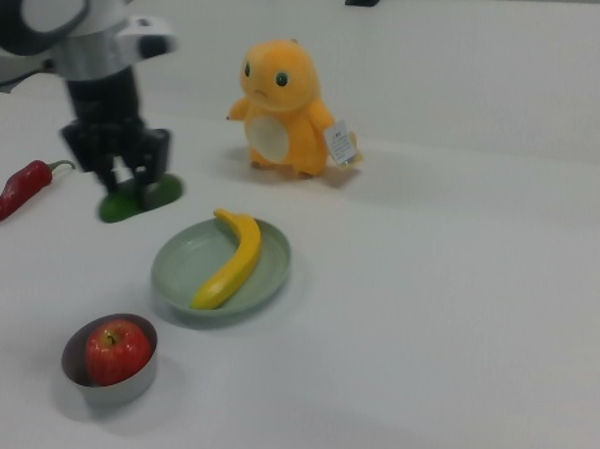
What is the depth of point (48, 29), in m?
0.709
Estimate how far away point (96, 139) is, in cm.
87.2
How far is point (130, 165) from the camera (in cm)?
87.3
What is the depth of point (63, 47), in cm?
78.7
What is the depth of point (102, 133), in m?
0.875
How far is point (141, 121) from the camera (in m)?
0.861
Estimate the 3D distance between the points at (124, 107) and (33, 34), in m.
0.157
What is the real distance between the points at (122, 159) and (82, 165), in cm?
7.0
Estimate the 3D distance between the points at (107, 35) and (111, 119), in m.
0.092
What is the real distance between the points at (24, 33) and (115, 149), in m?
0.206
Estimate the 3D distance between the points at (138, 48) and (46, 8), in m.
0.129
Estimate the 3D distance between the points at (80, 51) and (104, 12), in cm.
4.6
